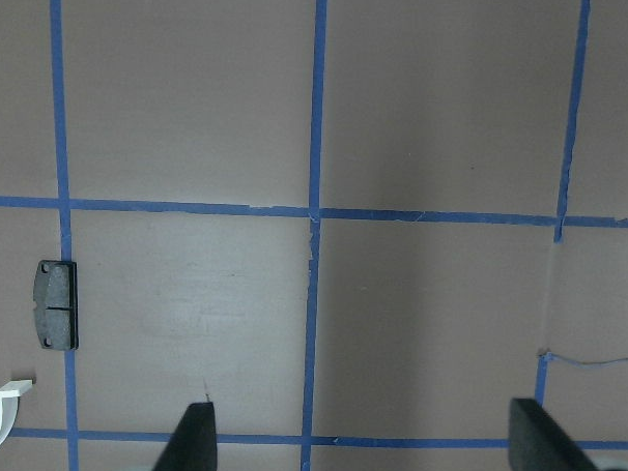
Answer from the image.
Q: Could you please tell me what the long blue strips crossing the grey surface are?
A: Strips of blue tape
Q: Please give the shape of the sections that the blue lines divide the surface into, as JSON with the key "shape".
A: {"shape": "rectangular"}
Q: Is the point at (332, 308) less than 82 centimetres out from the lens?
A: yep
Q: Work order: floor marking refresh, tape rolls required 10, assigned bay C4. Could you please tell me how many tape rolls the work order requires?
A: The work order requires 10 tape rolls.
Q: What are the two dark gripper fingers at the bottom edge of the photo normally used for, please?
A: They are normally used to grasp and hold objects.
